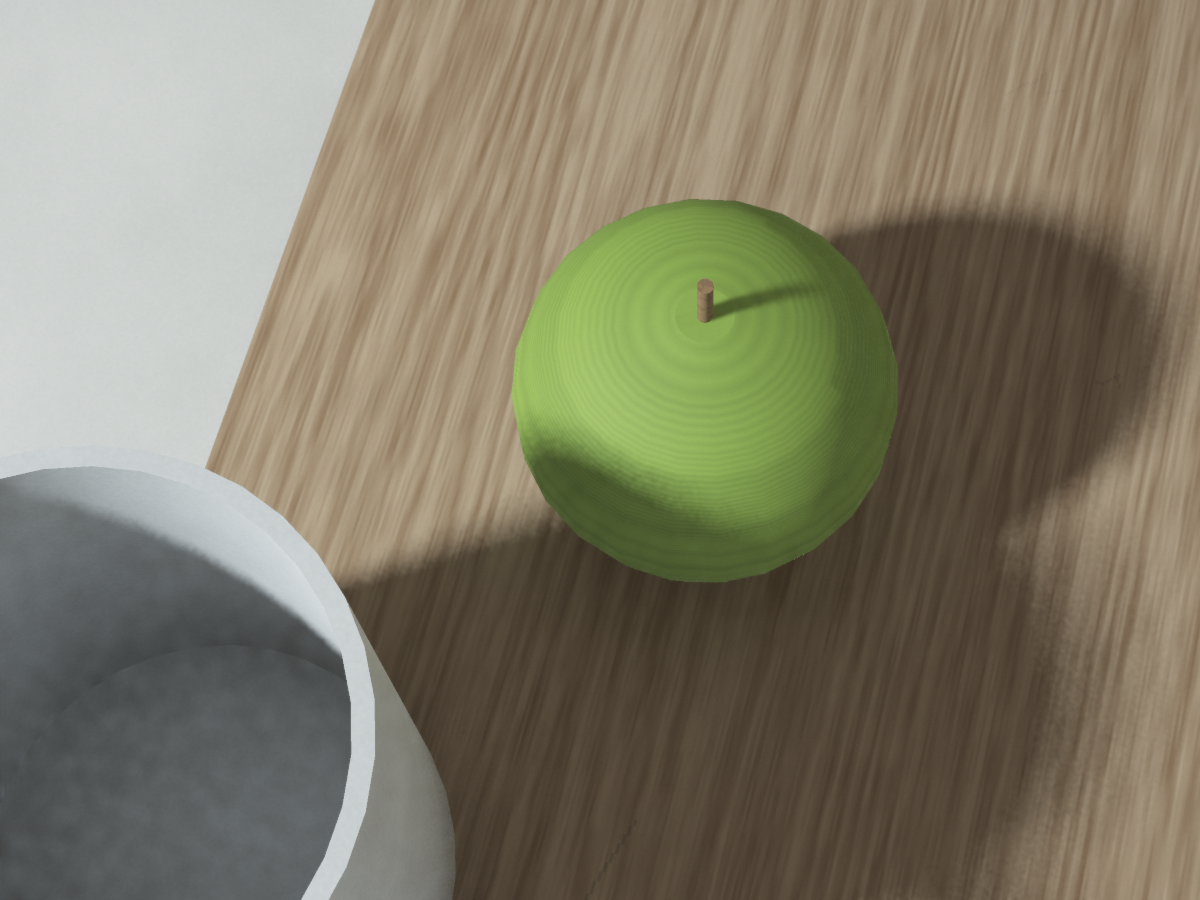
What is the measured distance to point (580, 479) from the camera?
1.032 feet

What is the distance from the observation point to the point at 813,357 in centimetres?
30.8

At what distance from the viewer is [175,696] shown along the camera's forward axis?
345 millimetres

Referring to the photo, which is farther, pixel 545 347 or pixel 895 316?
pixel 895 316

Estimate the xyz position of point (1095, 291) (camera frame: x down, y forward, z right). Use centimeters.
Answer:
(-2.9, 37.0, 9.1)

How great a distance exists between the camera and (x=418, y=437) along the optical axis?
365mm

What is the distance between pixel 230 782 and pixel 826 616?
4.17 inches

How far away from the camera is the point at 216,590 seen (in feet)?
1.040

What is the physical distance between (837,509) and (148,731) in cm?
12.3

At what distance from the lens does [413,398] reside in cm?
36.8

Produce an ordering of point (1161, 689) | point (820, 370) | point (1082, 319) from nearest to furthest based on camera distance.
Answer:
point (820, 370) < point (1161, 689) < point (1082, 319)

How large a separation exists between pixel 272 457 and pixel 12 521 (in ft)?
0.289

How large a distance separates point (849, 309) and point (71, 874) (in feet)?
0.521

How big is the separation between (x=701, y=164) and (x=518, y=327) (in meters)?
0.048

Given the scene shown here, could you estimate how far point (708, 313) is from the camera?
30.3 centimetres

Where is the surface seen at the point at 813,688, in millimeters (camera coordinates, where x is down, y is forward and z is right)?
(41, 345, 37)

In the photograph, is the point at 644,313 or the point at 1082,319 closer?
the point at 644,313

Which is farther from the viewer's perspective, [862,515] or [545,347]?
[862,515]

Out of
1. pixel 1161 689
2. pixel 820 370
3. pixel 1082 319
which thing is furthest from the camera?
pixel 1082 319

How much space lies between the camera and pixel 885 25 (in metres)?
0.393

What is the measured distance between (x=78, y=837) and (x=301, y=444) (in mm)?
79

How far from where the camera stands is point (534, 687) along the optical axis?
0.347 m

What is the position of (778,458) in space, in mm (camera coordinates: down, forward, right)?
(1, 307, 27)
